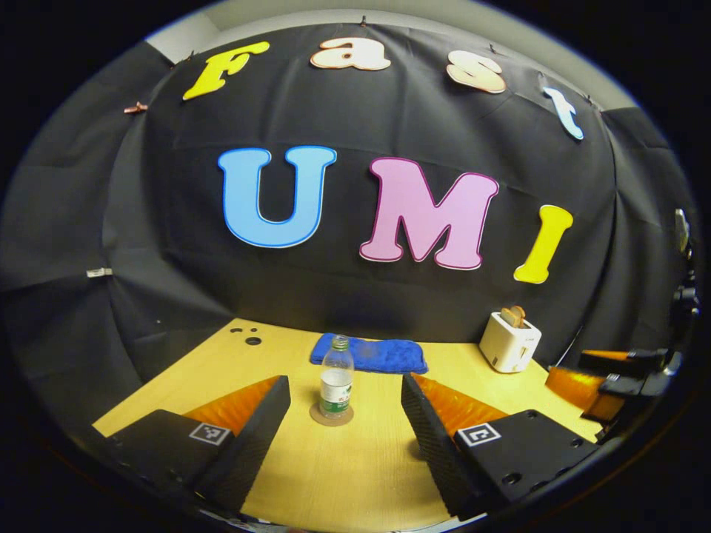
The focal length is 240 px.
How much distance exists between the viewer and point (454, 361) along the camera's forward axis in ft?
2.145

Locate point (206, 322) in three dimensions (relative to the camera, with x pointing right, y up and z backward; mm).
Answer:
(-541, -230, -717)

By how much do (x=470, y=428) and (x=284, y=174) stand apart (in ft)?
2.127

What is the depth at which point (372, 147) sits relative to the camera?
1.769 feet

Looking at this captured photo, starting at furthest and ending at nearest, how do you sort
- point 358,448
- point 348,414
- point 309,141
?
point 309,141 → point 348,414 → point 358,448

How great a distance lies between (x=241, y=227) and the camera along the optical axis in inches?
23.61

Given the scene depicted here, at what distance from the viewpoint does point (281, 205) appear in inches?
23.08

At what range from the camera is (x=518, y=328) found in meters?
0.602

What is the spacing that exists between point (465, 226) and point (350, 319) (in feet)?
1.510

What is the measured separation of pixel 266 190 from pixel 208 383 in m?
0.583

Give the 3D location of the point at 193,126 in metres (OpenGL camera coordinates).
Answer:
(-0.506, 0.508, -0.489)

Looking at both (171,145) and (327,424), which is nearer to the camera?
(327,424)

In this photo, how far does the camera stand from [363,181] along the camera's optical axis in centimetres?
57.3

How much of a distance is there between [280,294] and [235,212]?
1.006 feet

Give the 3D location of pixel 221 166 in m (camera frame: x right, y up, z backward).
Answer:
(-0.378, 0.328, -0.541)

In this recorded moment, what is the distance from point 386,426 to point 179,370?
1.741ft

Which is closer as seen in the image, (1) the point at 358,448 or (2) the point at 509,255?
(1) the point at 358,448

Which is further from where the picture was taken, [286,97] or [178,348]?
[178,348]

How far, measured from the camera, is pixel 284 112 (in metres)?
0.498

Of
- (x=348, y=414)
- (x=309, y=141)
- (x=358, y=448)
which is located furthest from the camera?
(x=309, y=141)

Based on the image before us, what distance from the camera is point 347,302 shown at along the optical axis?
69.2 centimetres

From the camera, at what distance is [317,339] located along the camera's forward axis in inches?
28.86

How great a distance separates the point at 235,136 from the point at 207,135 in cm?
11.0
